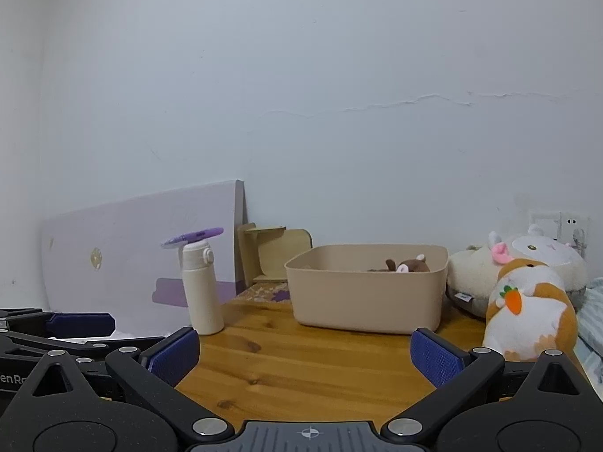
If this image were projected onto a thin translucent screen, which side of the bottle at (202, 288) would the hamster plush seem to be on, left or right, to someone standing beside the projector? Right
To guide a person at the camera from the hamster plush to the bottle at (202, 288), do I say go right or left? Left
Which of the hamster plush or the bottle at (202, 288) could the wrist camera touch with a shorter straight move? The hamster plush
